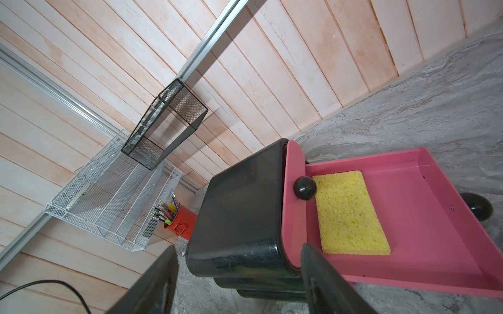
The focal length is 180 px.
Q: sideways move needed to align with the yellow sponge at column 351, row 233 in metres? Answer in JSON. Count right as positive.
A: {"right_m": 0.151}
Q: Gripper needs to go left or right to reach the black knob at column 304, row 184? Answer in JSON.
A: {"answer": "right"}
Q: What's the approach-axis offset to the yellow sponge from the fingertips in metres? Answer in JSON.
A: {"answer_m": 0.109}
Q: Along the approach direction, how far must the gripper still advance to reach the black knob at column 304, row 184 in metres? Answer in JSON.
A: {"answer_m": 0.132}
